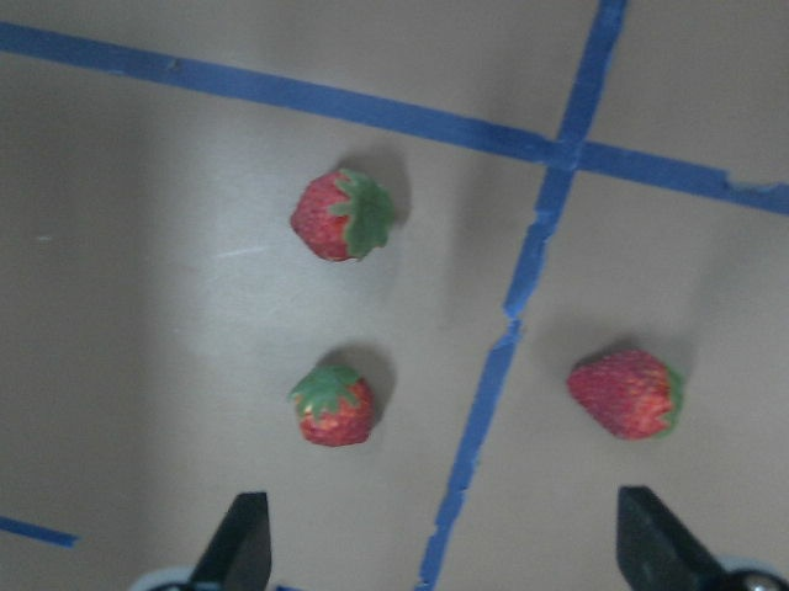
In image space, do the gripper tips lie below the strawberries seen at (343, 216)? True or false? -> true
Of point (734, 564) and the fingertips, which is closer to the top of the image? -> the fingertips
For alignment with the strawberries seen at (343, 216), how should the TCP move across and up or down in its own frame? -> 0.029 m left / 0.081 m up
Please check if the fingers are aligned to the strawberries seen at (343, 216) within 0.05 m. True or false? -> false
